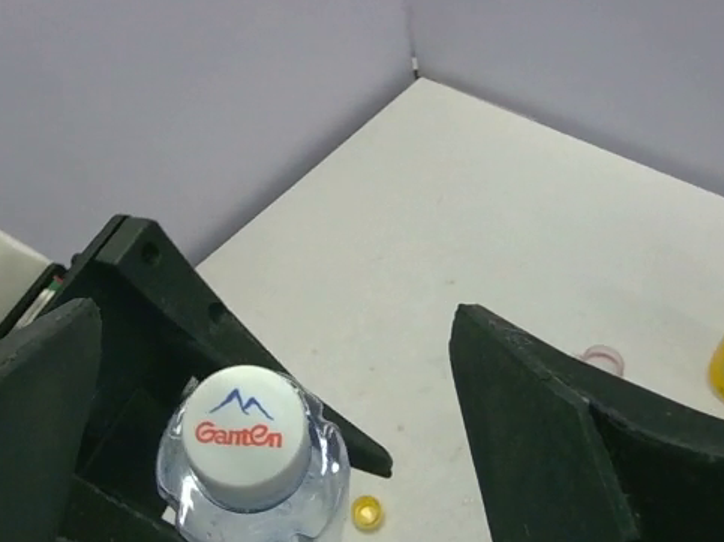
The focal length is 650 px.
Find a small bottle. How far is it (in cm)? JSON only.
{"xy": [252, 454], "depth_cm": 16.0}
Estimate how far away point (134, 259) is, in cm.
21.1
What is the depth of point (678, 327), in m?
0.669
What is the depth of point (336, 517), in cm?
18.4
